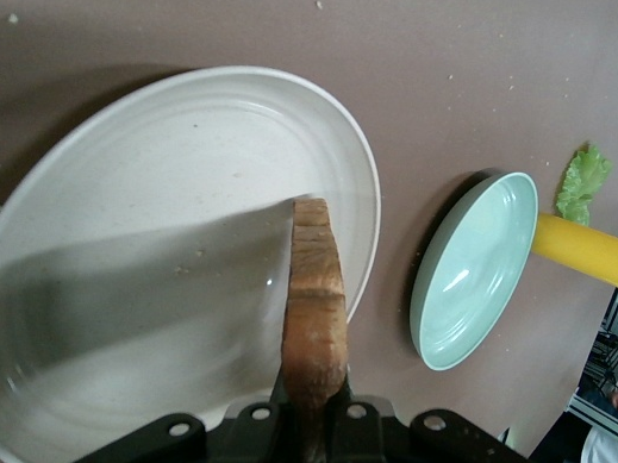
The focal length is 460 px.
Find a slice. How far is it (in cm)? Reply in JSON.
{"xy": [314, 305], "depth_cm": 13.2}
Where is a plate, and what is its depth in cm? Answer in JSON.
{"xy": [139, 173], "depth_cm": 17.6}
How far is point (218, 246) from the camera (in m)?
0.217
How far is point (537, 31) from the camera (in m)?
0.406
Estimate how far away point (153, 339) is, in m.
0.204
